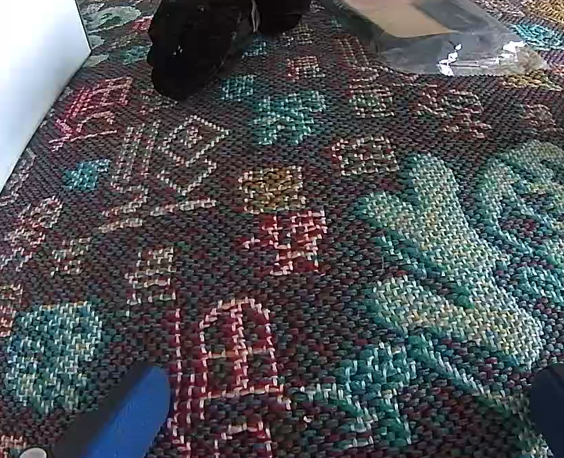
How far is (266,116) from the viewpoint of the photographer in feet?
0.610

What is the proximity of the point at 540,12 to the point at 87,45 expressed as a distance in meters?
0.333

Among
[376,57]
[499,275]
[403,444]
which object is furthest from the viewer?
[376,57]

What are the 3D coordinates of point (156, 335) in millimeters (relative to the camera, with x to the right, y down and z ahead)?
(-40, 33, 127)

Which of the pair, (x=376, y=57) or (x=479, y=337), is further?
(x=376, y=57)

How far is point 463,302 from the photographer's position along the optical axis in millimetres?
120

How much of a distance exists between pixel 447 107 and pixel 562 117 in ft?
0.204

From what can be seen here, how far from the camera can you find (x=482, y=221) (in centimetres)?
14.0

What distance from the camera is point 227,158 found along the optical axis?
0.172 m

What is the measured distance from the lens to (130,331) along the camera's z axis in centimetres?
12.9

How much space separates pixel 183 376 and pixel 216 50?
0.142 meters

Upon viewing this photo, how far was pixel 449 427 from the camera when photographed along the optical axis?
0.324 feet

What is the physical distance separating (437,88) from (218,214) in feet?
0.400

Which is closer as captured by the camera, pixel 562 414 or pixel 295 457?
pixel 562 414

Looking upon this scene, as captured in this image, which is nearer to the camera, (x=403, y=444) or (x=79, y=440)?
(x=79, y=440)

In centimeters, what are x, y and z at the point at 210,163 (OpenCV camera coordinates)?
(-2.9, -2.6, 17.1)

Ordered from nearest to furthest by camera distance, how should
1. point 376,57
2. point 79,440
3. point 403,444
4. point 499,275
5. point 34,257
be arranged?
point 79,440
point 403,444
point 499,275
point 34,257
point 376,57

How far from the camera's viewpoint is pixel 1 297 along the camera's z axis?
5.62 inches

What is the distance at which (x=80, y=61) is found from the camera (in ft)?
0.816

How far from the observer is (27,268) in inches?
5.87

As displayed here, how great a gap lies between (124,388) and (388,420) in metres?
0.068

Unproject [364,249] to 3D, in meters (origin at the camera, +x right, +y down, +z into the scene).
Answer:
(0.027, 0.007, 0.138)

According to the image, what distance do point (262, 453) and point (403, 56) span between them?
18.3 centimetres
